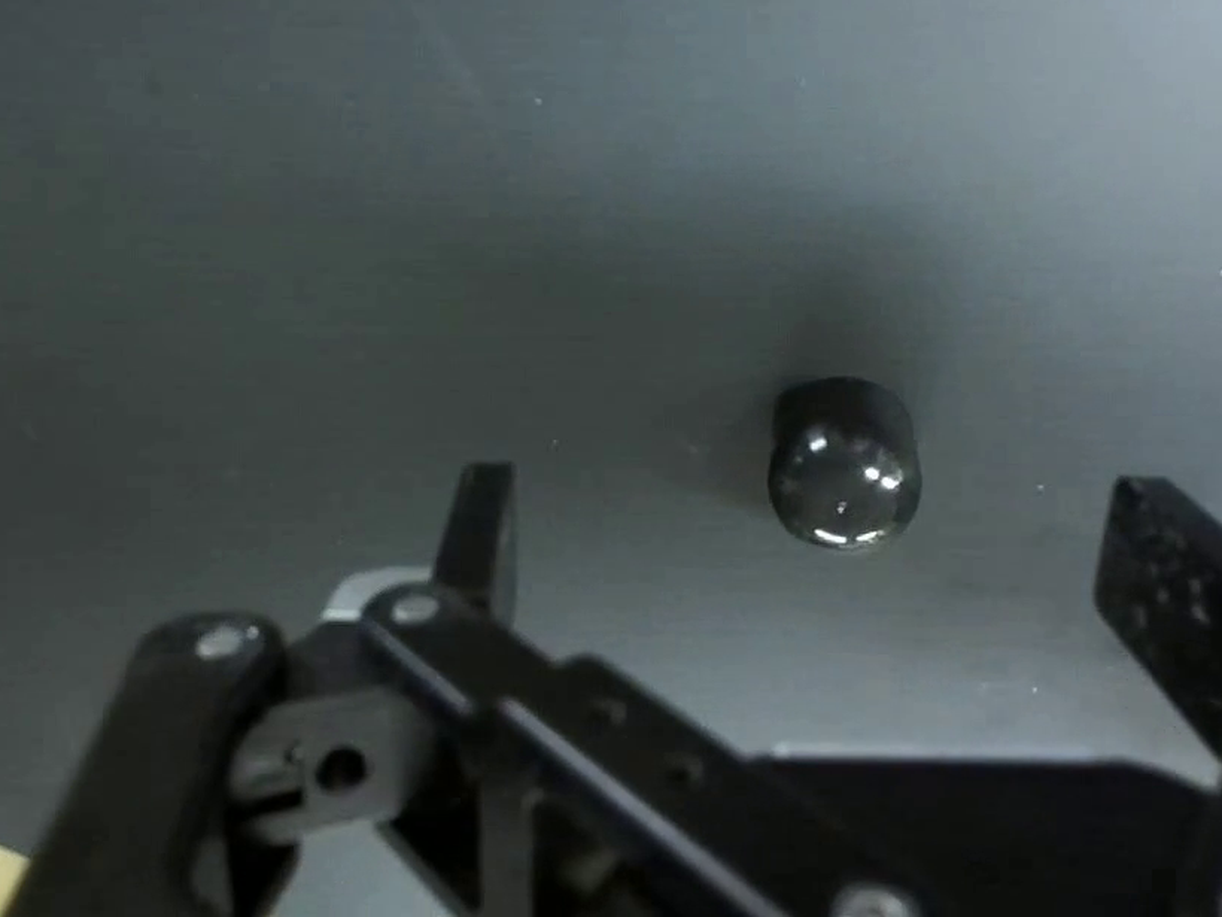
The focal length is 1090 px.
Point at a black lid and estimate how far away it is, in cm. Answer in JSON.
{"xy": [845, 467], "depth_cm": 35.8}
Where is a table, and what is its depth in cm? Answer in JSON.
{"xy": [172, 185], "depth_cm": 42.5}
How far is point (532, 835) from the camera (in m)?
0.098
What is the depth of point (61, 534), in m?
0.500
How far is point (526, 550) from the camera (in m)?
0.454
